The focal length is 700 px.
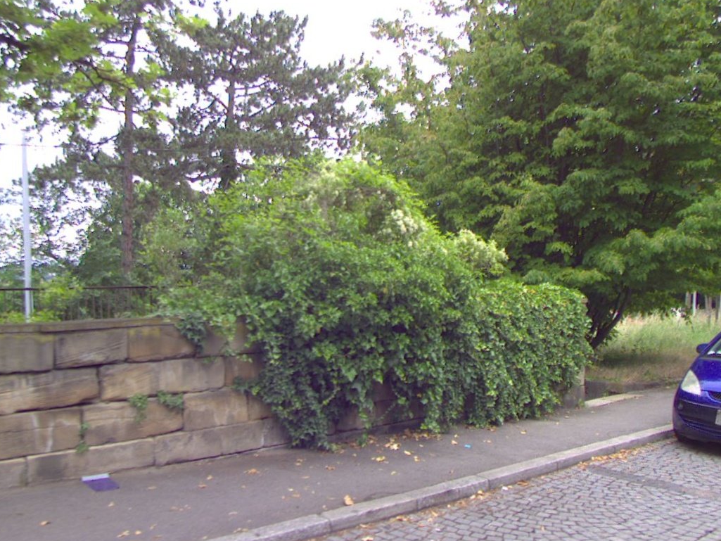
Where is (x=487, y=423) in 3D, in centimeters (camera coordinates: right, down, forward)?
(140, 165, 791)

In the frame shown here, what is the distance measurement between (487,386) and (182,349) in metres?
3.97

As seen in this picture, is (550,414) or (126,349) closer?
(126,349)

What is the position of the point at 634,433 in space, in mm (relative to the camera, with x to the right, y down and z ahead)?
(2984, 1730, 8022)

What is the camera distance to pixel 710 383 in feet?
26.0

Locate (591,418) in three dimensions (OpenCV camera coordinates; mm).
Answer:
(2755, 1729, 8715)

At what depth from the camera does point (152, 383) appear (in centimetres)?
526

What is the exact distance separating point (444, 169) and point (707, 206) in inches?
187

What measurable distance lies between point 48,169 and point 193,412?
21152 mm

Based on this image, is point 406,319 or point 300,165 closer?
point 406,319

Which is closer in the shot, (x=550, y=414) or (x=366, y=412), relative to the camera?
(x=366, y=412)

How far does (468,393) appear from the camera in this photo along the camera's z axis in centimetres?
792

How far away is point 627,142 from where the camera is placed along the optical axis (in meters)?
12.4

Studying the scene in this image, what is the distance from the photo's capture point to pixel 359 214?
7.08m

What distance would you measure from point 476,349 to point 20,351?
464cm

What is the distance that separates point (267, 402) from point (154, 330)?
1.28 metres

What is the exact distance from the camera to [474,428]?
7620mm

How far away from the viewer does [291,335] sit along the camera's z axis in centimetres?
612

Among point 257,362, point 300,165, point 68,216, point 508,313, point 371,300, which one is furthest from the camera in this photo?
point 68,216

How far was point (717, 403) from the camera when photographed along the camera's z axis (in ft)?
25.5

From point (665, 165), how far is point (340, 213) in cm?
879

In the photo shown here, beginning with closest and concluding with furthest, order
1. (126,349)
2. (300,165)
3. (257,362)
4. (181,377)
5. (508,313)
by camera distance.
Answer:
(126,349)
(181,377)
(257,362)
(300,165)
(508,313)

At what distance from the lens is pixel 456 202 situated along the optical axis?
1437 centimetres
